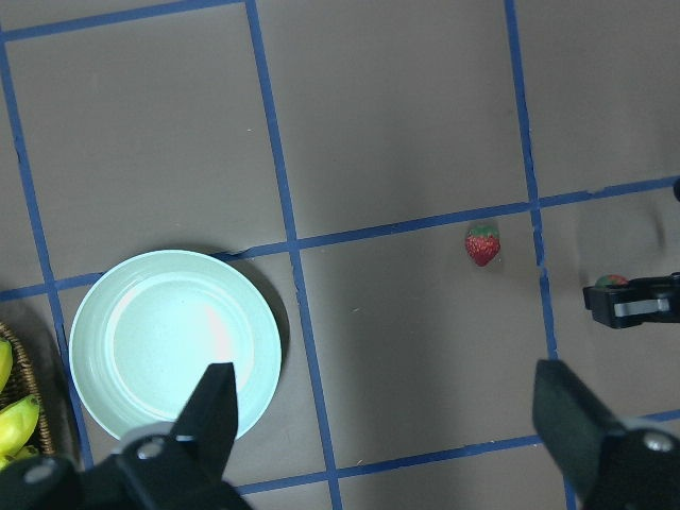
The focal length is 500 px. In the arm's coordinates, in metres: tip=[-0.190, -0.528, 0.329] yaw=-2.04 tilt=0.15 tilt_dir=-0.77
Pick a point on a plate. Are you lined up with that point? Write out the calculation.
Plate: at (173, 312)
Where the gripper would land: (354, 273)
Offset right in the image: about -0.168 m
Offset up in the image: about -0.033 m
Image right, in the arm's axes = (cos(yaw), sin(yaw)) = (cos(-2.04), sin(-2.04)) = (-0.452, -0.892)
Image up, in the arm's axes = (-sin(yaw), cos(yaw)) = (0.892, -0.452)
Move = offset right * image right + offset up * image up = -0.168 * (-0.452, -0.892) + (-0.033) * (0.892, -0.452) = (0.046, 0.165) m
Target = tip + move = (-0.190, -0.528) + (0.046, 0.165) = (-0.144, -0.363) m
Distance to move = sqrt(0.046^2 + 0.165^2) = 0.171 m
Lined up (within 0.02 m)? 0.171 >= 0.02, so no
